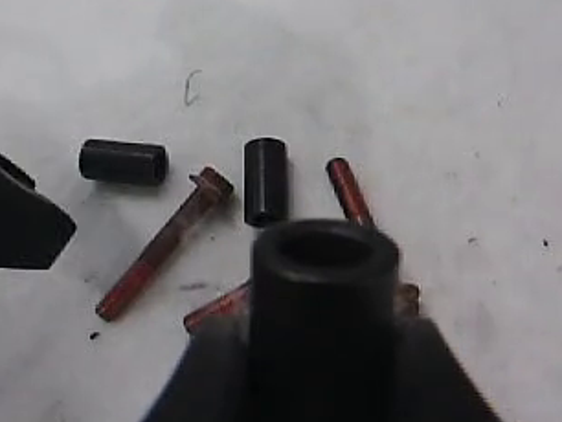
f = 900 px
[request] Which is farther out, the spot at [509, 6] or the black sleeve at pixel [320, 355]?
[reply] spot at [509, 6]
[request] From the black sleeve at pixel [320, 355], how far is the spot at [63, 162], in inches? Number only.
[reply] 12.8
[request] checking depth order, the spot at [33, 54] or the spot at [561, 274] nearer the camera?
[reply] spot at [561, 274]
